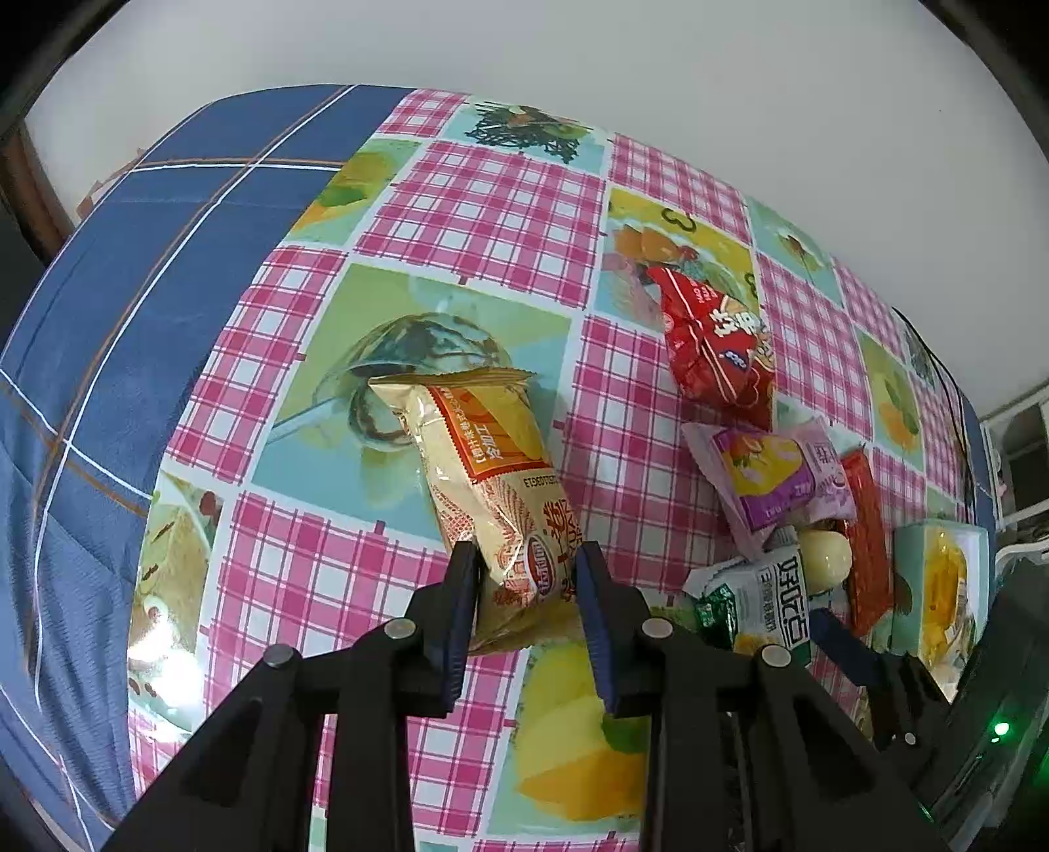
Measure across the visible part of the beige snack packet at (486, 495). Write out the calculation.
Actual span ≈ 8.7 cm
Endpoints: (449, 373), (532, 643)
Span in the image = √((532 − 449)² + (643 − 373)²) = 282 px
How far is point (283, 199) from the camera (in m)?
0.18
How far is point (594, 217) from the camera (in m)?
0.21
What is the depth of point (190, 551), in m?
0.12
